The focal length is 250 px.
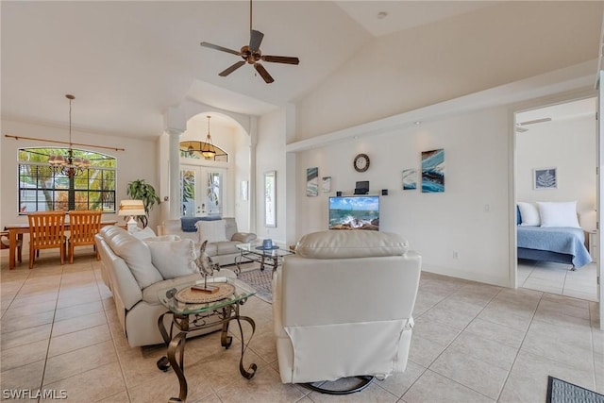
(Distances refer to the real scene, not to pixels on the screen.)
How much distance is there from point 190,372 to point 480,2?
5647mm

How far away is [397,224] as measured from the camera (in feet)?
15.6

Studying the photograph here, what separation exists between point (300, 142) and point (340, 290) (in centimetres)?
514

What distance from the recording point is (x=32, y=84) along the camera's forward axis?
14.9ft

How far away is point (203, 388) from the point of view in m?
1.62

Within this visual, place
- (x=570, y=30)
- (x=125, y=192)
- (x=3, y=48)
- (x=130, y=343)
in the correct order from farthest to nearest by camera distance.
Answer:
(x=125, y=192), (x=3, y=48), (x=570, y=30), (x=130, y=343)

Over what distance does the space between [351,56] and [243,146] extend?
14.4 ft

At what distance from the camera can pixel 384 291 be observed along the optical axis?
147 centimetres

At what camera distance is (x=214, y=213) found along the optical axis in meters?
8.40

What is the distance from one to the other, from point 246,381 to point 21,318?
2.69 m

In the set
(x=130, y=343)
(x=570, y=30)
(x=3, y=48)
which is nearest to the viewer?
(x=130, y=343)

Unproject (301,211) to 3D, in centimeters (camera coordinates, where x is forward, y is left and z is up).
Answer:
(667, 1, -28)

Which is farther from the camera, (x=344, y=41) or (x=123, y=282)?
(x=344, y=41)

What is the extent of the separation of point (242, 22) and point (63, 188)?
6.24 m

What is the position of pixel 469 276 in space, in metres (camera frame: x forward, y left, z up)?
(3.90, -2.61, -1.16)

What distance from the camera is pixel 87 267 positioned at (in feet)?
15.3

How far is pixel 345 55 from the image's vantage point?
5.45 meters

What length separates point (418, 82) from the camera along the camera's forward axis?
14.6ft

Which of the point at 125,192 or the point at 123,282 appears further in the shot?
the point at 125,192

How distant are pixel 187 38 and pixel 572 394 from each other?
5993 millimetres

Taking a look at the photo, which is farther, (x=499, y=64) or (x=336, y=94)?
(x=336, y=94)

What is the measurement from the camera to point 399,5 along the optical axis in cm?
403

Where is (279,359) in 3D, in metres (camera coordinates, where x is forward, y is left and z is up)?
(1.52, 0.13, -0.95)
